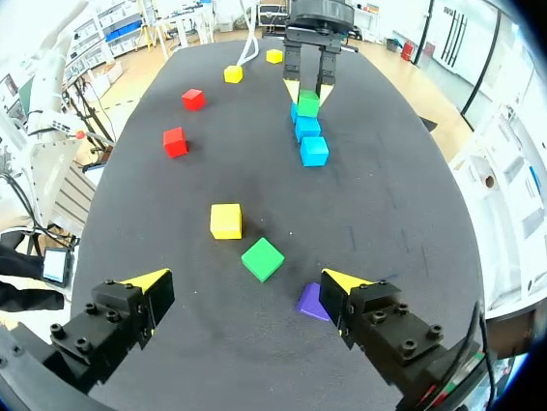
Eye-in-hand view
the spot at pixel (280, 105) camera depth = 34.5 cm
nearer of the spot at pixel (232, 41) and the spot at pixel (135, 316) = the spot at pixel (135, 316)
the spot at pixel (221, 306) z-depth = 19.1 cm
